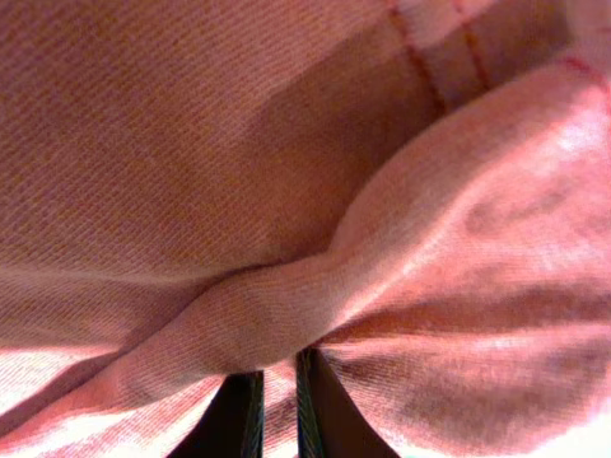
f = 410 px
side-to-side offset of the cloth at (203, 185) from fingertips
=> 14 mm left
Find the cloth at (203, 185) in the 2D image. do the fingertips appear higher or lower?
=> lower
